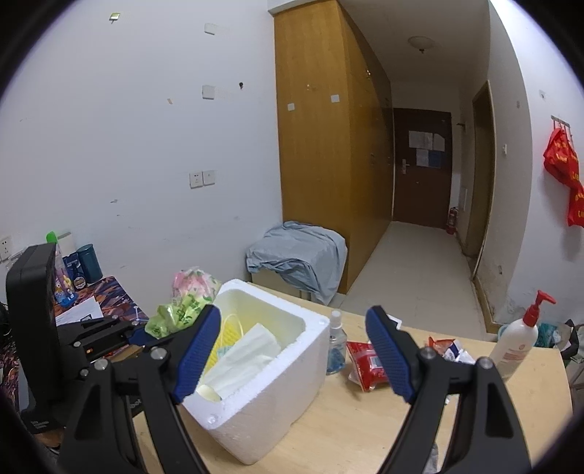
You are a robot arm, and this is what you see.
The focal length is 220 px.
> To pick up the grey cloth, how wide is it across in centimeters?
66 centimetres
> Tell me: the small spray bottle or the box, which is nearer the camera?
The box
> camera to the grey cloth distance pls
Use centimeters.
138 centimetres
